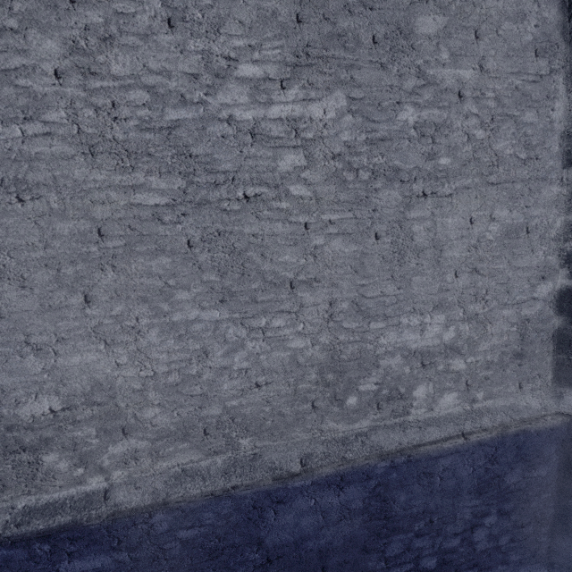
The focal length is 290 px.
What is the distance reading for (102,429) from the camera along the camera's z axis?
234 centimetres

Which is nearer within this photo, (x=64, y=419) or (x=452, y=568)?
(x=64, y=419)

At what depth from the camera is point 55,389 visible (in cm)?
225

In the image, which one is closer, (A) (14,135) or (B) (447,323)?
(A) (14,135)

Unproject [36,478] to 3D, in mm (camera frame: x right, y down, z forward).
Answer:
(-1999, 1542, 2289)

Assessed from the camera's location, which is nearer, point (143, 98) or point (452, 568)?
point (143, 98)

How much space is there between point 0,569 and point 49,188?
288 cm

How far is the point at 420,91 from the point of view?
8.23 ft

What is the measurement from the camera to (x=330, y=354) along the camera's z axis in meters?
2.62

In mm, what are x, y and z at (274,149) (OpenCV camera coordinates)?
(-92, -1118, 2346)

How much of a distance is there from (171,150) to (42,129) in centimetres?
88

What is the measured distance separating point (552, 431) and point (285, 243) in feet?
11.1

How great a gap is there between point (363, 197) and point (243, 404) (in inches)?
83.2

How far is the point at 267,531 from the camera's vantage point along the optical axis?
2.51 metres

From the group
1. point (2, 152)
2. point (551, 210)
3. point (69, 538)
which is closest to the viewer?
point (2, 152)

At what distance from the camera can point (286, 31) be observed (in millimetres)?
2266

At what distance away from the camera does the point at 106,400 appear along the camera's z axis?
2322 millimetres

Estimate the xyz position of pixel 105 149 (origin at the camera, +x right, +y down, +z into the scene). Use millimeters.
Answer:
(-1348, -1015, 2131)

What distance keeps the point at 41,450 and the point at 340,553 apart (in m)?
2.77

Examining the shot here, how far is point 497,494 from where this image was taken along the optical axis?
296 cm

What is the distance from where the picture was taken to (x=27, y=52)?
1.99 metres

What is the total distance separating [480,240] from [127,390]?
11.4 ft

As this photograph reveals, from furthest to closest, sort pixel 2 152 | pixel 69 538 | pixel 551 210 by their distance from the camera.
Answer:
pixel 551 210 > pixel 69 538 > pixel 2 152
